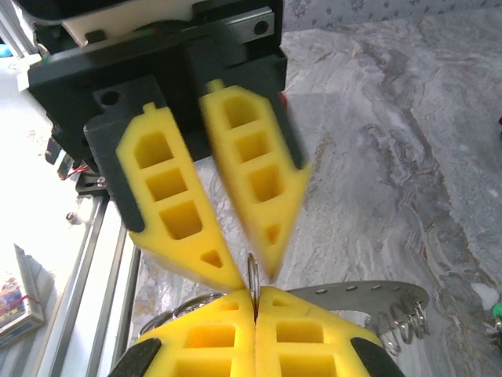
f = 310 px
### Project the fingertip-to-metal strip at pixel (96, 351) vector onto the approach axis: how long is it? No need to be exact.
94 millimetres

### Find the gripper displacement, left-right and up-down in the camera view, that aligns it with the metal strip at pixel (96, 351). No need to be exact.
124 millimetres left, 148 millimetres down

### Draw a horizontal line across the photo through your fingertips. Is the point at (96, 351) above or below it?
below

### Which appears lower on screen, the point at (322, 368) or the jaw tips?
the point at (322, 368)

